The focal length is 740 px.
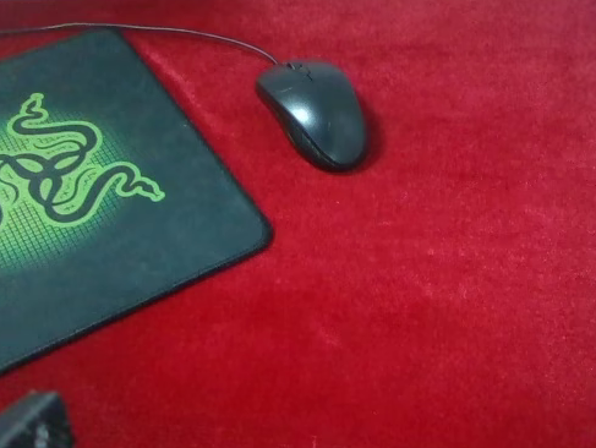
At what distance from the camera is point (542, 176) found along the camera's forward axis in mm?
496

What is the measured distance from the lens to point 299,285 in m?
0.45

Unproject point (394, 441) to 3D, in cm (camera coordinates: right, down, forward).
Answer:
(5.0, 11.2, 37.9)

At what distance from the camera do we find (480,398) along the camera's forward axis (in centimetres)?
39.2

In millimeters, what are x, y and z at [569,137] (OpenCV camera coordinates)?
(190, -61, 519)

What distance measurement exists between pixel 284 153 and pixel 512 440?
9.75 inches

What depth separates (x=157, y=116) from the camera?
55.1cm

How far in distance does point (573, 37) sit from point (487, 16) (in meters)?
0.07

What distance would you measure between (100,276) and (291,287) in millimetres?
115

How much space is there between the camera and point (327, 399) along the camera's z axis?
39.6 cm

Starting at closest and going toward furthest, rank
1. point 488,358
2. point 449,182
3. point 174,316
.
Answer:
point 488,358
point 174,316
point 449,182

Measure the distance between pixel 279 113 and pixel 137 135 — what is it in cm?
10.3

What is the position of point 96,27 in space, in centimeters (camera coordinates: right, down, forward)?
(-16.5, -16.1, 63.2)

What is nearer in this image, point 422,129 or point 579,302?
point 579,302

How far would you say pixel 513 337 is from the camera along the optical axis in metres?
0.41

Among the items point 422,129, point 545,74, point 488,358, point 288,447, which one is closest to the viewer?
point 288,447

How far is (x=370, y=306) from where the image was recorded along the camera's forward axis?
1.423 feet

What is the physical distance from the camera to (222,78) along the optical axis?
58.2cm

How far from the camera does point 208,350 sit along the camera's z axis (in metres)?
0.42

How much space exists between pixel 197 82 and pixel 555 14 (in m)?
0.30

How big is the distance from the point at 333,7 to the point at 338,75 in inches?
5.28

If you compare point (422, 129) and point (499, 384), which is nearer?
point (499, 384)

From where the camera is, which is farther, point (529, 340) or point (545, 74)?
point (545, 74)
